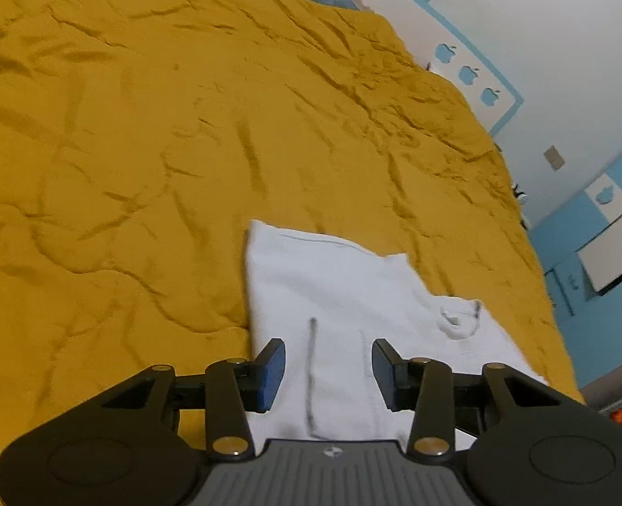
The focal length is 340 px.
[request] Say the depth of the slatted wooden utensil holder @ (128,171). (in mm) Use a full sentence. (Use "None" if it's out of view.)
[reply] None
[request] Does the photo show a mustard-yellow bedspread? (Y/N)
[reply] Y
